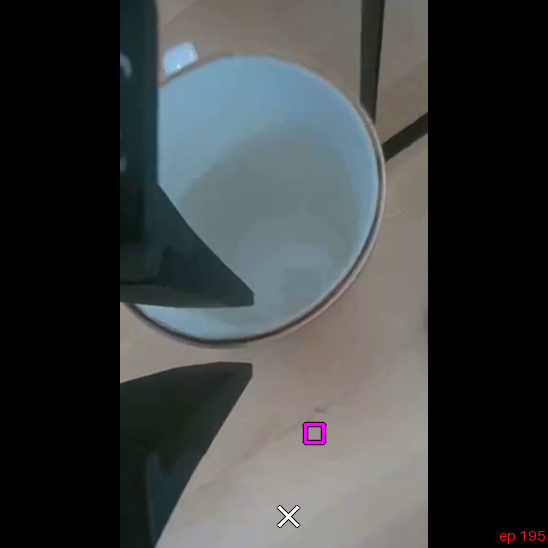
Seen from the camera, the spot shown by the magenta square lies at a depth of 21 centimeters.
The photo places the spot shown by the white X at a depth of 20 centimeters.
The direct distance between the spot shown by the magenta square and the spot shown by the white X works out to 5 centimeters.
